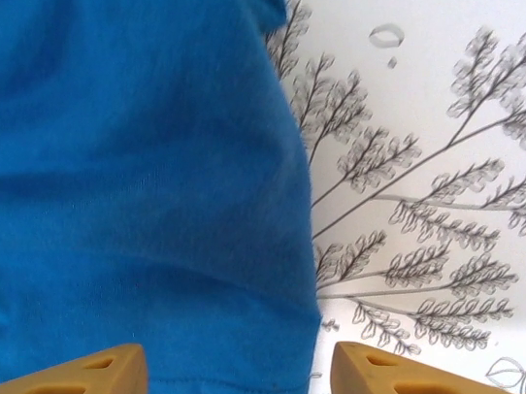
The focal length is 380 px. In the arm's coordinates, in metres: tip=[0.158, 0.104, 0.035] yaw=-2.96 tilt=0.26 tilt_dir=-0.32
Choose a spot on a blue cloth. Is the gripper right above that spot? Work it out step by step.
Blue cloth: pixel (117, 180)
Spot straight below the gripper: (254, 319)
Offset right in the image ≈ -0.037 m
Offset up in the image ≈ 0.040 m
Image right, in the arm's axes = (cos(yaw), sin(yaw)) = (cos(-2.96), sin(-2.96)) = (-0.984, -0.181)
Image up, in the arm's axes = (-sin(yaw), cos(yaw)) = (0.181, -0.984)
Move = offset right * image right + offset up * image up = -0.037 * (-0.984, -0.181) + 0.040 * (0.181, -0.984) = (0.044, -0.033) m
Goal = tip + move = (0.158, 0.104) + (0.044, -0.033) = (0.202, 0.071) m
Distance to move = sqrt(0.044^2 + (-0.033)^2) = 0.055 m
Lined up (within 0.02 m)? 0.055 >= 0.02, so no
